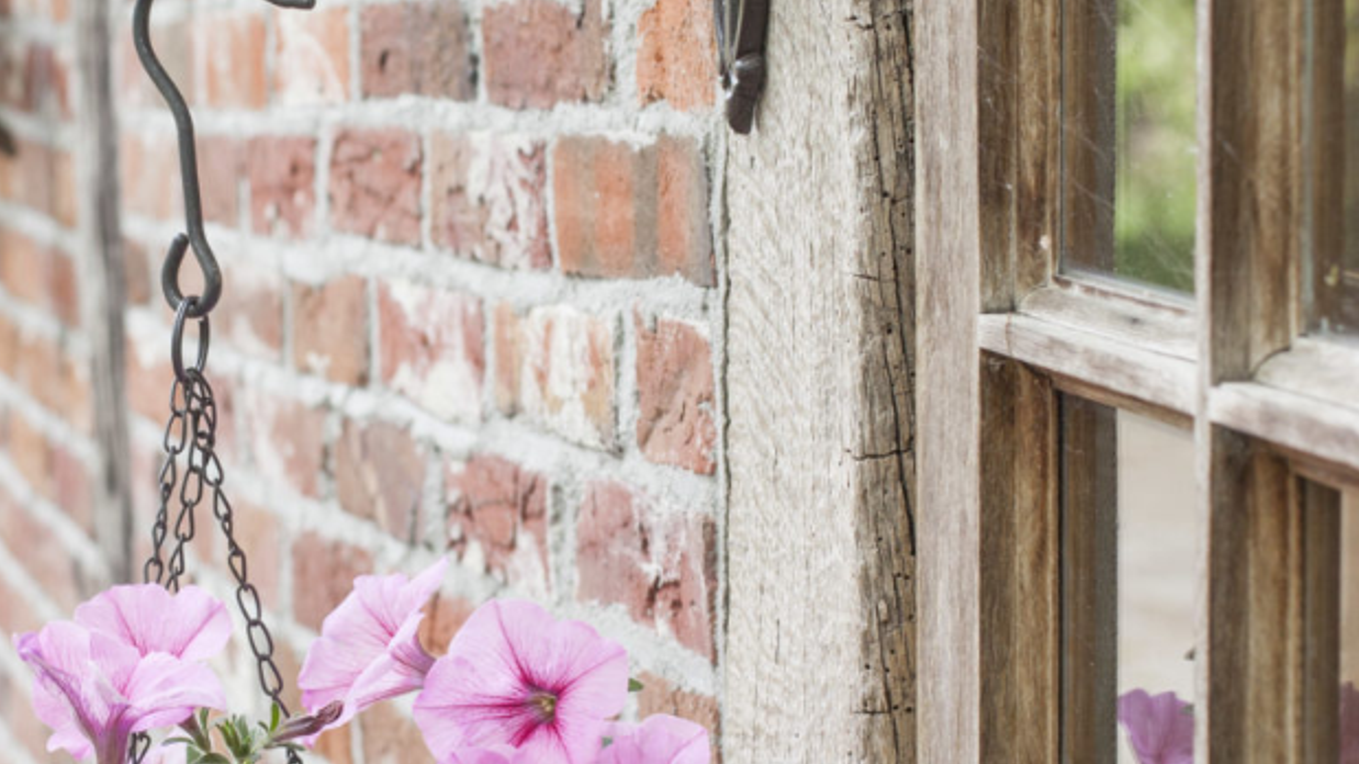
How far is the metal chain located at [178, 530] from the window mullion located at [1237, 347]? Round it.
Around 0.6 m.

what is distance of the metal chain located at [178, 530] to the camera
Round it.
Around 1.8 m.

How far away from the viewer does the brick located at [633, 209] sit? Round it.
Around 1.8 m.

